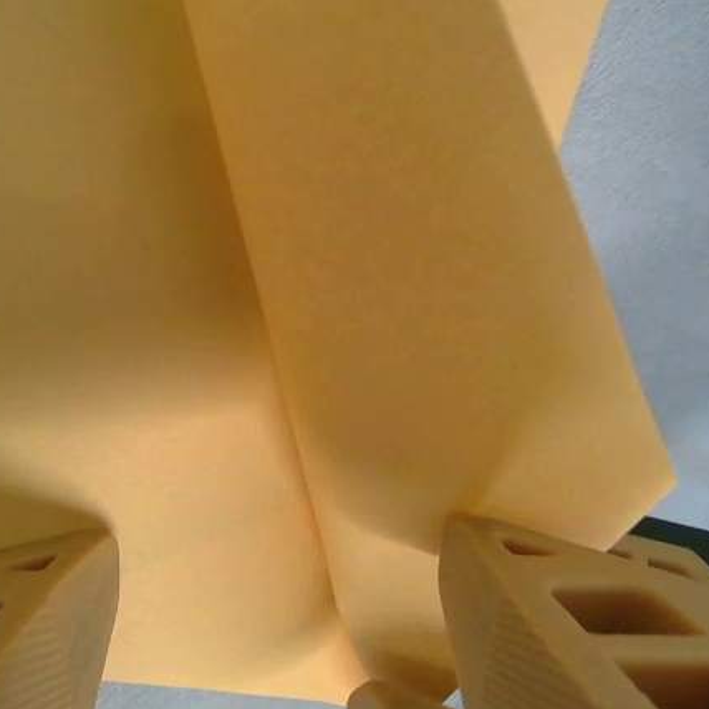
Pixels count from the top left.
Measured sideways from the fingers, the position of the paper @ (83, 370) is 0.022m left.
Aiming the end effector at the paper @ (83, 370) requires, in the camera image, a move up.
